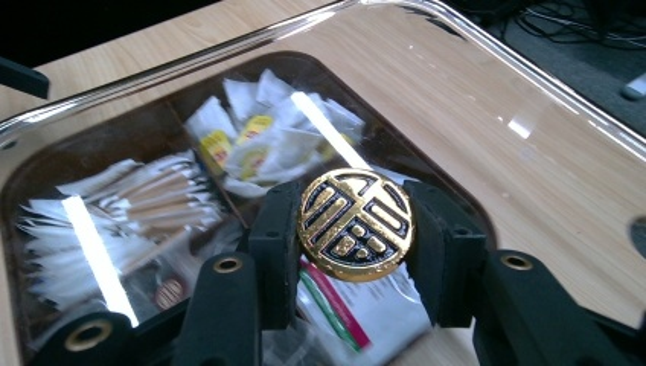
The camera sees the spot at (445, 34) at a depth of 41.8cm.
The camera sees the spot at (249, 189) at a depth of 23.5cm.
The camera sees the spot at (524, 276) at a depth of 6.3cm.
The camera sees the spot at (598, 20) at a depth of 147.7cm.
